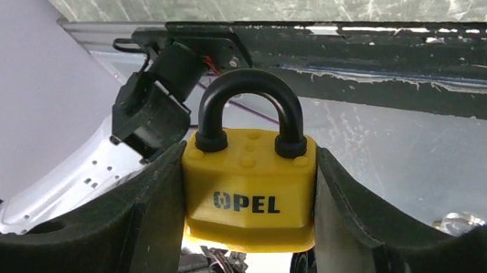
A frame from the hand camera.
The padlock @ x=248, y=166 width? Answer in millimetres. Around 42 mm
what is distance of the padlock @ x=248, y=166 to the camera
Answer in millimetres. Around 122 mm
